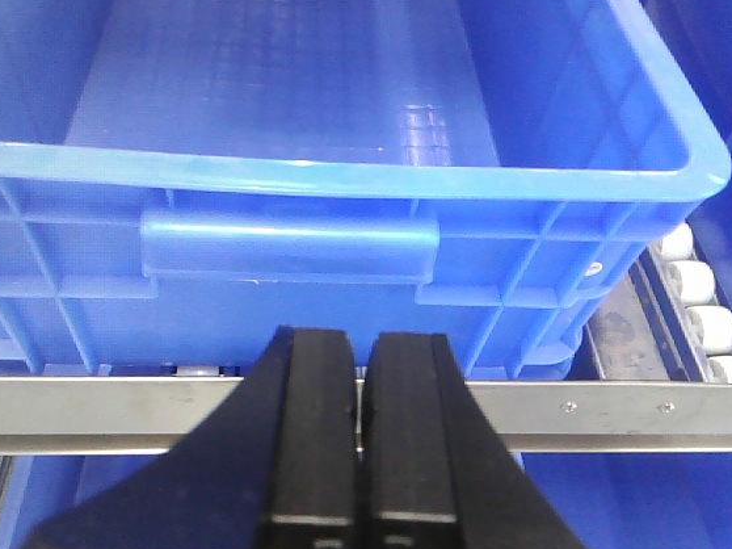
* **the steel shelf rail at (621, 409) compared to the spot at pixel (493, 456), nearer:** the spot at pixel (493, 456)
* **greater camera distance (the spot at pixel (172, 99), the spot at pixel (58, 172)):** the spot at pixel (172, 99)
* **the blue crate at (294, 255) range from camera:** 233 millimeters
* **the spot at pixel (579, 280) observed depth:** 274 millimeters
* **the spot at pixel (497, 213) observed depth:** 241 millimeters
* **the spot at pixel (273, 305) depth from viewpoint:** 285 millimeters
